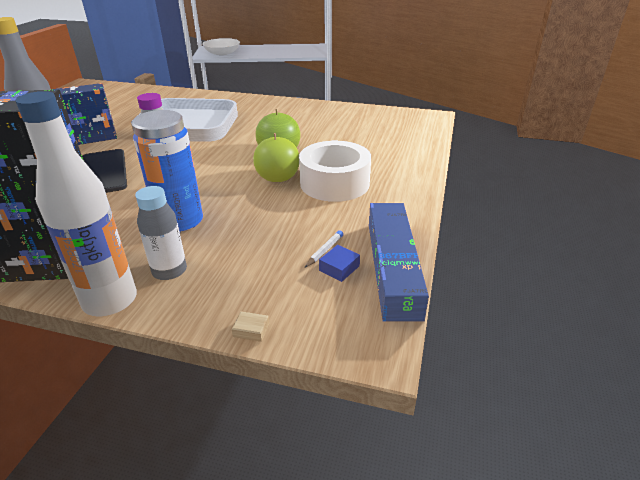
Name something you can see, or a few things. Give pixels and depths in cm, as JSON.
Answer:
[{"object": "jar", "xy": [169, 163], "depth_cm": 57.4}]

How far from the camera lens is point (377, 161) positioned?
2.641ft

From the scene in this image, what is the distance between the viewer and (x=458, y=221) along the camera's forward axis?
80.84 inches

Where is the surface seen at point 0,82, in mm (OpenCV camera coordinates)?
(-667, -329, 987)

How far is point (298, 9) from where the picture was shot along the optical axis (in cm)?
367.3

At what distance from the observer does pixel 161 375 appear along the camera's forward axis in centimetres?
140.7

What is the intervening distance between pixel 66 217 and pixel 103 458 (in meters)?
1.006

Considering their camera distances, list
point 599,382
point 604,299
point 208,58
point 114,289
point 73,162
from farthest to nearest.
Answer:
1. point 208,58
2. point 604,299
3. point 599,382
4. point 114,289
5. point 73,162

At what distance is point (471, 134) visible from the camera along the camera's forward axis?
279.2 cm

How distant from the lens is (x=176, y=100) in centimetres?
99.4

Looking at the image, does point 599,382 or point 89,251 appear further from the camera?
point 599,382

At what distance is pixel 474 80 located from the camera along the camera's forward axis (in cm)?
294.6

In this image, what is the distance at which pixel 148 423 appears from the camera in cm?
128.0

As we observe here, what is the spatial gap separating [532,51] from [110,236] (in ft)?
9.125

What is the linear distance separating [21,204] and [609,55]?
2.753 m

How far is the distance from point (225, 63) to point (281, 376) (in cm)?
399.1

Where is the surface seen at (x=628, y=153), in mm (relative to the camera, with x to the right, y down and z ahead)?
(1654, -464, 2533)

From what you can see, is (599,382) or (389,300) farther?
(599,382)
